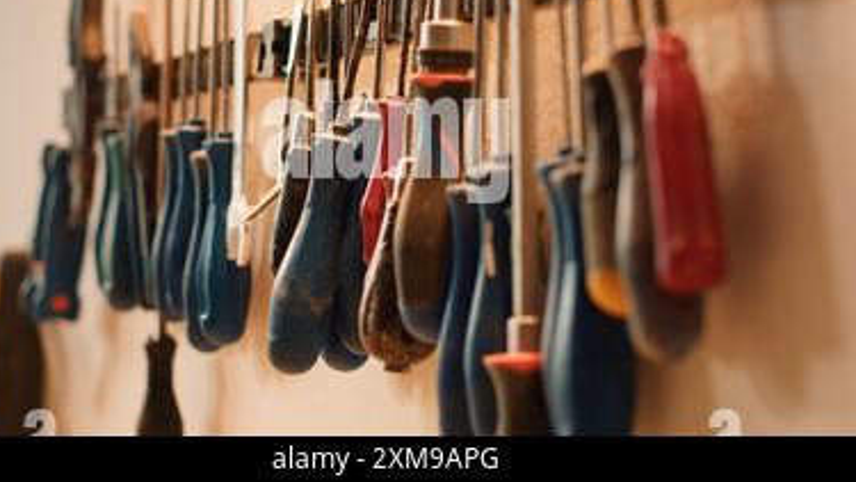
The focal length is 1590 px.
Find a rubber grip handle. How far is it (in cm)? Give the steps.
Location: (635, 236)
Edges: (617, 55), (663, 359)
Apparent size = √((663 - 617)² + (359 - 55)²) = 307 px
True size ≈ 10.9 cm
Depth = focal length · true size / apparent size = 1590 · 10.9 / 307 = 56.5 cm
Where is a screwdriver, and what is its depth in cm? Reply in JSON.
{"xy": [569, 307], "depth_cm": 59.7}
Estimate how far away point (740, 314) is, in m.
0.611
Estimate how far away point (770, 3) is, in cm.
60.5
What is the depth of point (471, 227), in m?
0.672
